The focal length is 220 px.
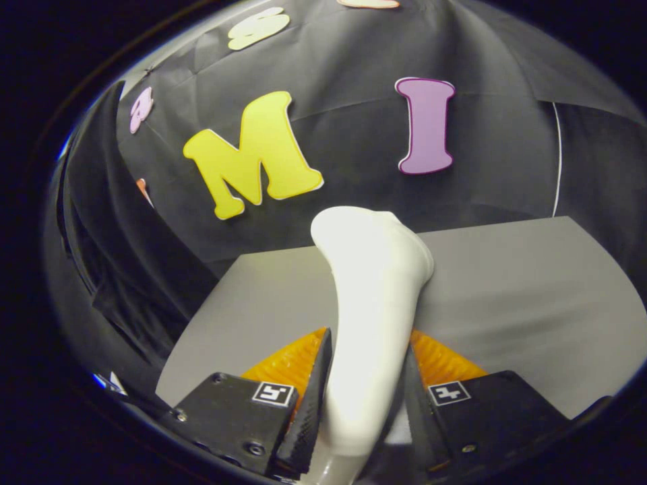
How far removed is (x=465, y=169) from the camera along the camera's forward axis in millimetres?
472

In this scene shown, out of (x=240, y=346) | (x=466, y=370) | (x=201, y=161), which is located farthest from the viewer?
(x=201, y=161)

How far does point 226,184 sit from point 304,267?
408mm

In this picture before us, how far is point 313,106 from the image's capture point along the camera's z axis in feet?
1.34

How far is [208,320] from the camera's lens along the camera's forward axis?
0.736 feet

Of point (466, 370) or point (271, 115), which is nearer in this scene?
point (466, 370)

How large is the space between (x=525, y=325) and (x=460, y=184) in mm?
533

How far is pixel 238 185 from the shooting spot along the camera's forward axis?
0.52 m

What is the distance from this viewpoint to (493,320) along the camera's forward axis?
11.5 cm

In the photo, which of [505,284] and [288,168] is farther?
[288,168]

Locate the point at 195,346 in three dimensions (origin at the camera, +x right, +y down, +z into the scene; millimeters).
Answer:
(-153, 128, 191)

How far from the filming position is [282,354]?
0.11 m

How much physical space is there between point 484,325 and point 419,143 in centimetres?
50.1

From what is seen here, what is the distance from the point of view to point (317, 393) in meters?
0.07

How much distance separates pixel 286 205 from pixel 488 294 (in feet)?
1.63

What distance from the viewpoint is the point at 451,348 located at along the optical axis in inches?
4.44

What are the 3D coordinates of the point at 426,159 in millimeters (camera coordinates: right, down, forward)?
(250, -248, 478)

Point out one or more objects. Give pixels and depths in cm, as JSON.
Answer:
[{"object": "grey desk", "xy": [536, 296], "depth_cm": 10.9}]
